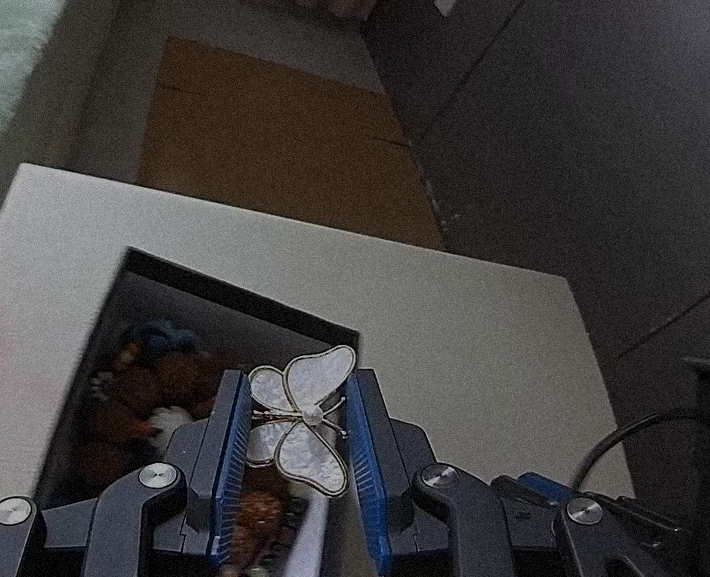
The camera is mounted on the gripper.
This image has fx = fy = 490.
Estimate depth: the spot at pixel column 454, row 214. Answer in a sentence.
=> The distance from the camera to the spot at pixel column 454, row 214 is 1072 mm.
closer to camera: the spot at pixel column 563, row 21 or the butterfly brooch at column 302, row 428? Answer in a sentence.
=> Between the spot at pixel column 563, row 21 and the butterfly brooch at column 302, row 428, the lens is nearest to the butterfly brooch at column 302, row 428.
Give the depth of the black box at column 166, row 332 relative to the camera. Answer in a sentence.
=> The distance between the lens and the black box at column 166, row 332 is 188 mm.
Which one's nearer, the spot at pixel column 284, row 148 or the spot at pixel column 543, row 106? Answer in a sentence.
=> Of the spot at pixel column 284, row 148 and the spot at pixel column 543, row 106, nearest the camera position is the spot at pixel column 543, row 106.
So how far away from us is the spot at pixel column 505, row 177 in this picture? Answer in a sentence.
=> The camera's distance to the spot at pixel column 505, row 177 comes out to 939 mm.
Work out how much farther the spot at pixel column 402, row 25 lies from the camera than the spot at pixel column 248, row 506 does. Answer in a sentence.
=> Behind the spot at pixel column 248, row 506, at a greater camera distance, sits the spot at pixel column 402, row 25, by 1144 mm.
